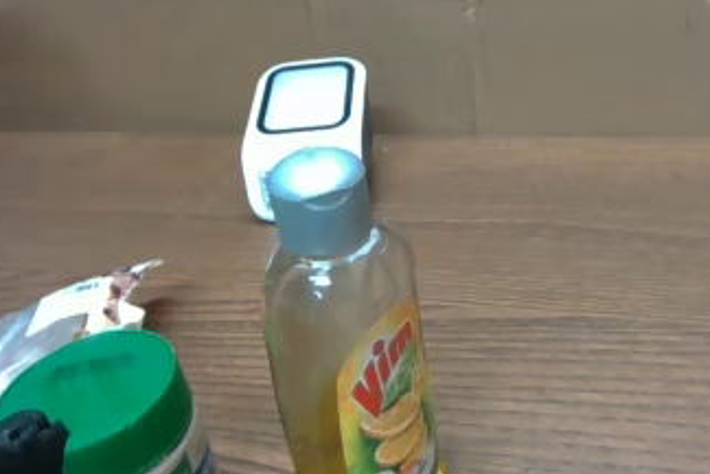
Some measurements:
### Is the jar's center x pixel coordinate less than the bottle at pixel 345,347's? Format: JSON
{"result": "yes"}

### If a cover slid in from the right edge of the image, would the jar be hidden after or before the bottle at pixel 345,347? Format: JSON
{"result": "after"}

